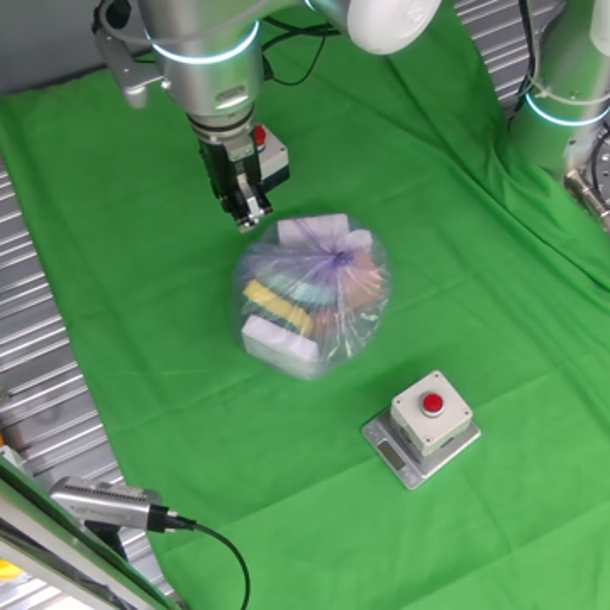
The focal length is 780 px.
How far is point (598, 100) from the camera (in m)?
1.043
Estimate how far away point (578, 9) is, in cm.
92.6
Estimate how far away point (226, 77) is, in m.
0.700
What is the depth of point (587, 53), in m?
0.967
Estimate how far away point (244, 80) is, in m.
0.718
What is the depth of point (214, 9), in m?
0.633
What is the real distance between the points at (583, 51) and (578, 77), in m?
0.041
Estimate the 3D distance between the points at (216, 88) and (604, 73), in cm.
53.4
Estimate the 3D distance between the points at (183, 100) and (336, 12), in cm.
18.0
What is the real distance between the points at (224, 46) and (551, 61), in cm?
50.6
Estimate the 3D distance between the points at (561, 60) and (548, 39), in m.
0.034
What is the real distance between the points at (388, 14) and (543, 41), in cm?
47.2
